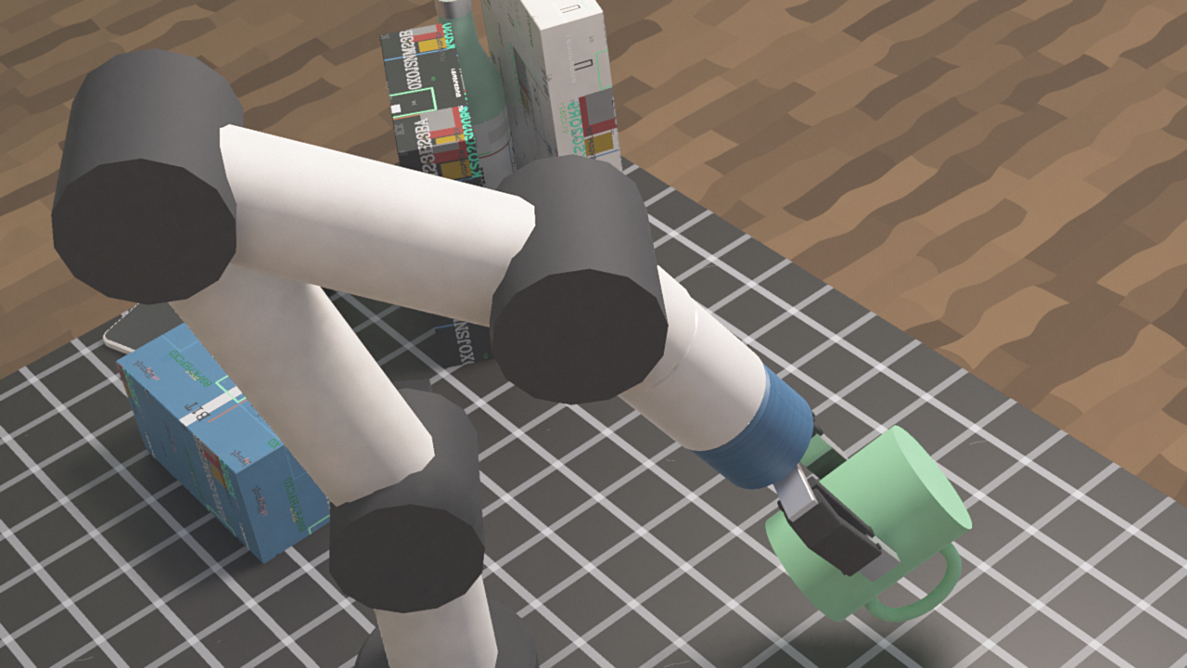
Tell me the distance from the viewpoint to the mug seen at (895, 515).

Roughly 4.3 feet

Which of the surface at (95, 307) and the box seen at (220, 444) is at the front, depth-wise?

The box seen at (220, 444)

Quick one: the surface at (492, 544) or the surface at (390, 430), which is farther out from the camera?

The surface at (492, 544)

If I'm looking through this camera, how far away is the surface at (231, 168)?

Roughly 3.6 feet

Depth to the surface at (173, 404), please.

Roughly 5.0 feet

Find the distance between the surface at (153, 544) and the camera.

Roughly 5.1 feet

Find the distance between the surface at (501, 101) and the camera.

Roughly 5.8 feet

distance from the mug seen at (895, 515) to the box seen at (220, 444)?

Roughly 1.7 feet

